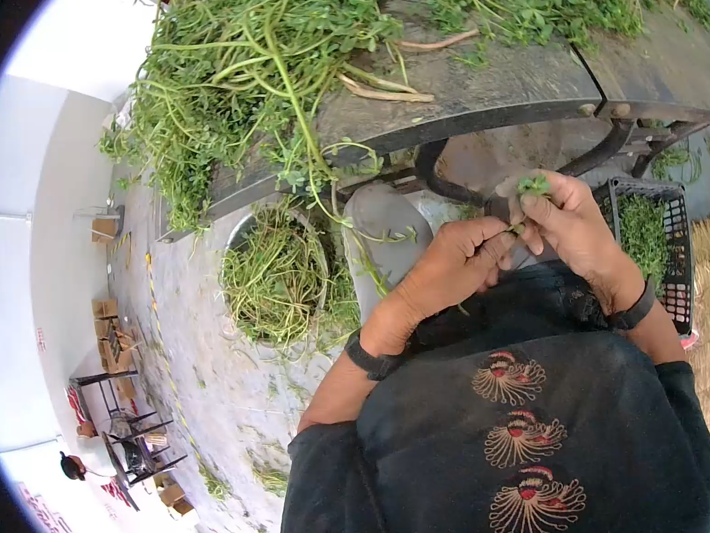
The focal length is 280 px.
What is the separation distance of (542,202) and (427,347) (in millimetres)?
183

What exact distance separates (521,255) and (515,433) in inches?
11.16

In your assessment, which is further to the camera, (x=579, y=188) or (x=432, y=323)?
(x=432, y=323)

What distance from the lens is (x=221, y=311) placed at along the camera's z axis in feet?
4.542

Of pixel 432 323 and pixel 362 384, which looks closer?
pixel 362 384

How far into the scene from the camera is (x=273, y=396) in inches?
48.73

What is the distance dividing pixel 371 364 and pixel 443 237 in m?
0.141

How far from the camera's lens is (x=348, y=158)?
30.6cm

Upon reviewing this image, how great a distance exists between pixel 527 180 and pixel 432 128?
0.376 feet

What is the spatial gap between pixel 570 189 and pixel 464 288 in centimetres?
13.3

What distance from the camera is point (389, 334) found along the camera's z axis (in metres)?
0.255

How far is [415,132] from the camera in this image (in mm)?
267

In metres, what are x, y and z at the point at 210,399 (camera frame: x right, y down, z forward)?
(-0.935, 0.820, 1.480)

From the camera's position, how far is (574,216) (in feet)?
0.598

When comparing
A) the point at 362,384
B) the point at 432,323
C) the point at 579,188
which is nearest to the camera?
the point at 579,188

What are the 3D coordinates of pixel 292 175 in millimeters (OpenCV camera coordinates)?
(-69, -99, 295)

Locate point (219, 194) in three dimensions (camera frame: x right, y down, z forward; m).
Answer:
(-0.195, -0.101, 0.363)

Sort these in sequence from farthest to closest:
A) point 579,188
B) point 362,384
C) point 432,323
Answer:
point 432,323 → point 362,384 → point 579,188

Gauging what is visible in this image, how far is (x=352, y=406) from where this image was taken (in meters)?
0.271

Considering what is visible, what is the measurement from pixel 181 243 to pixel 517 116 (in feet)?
5.960

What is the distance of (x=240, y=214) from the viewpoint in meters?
1.364

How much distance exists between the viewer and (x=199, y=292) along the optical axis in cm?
149.0
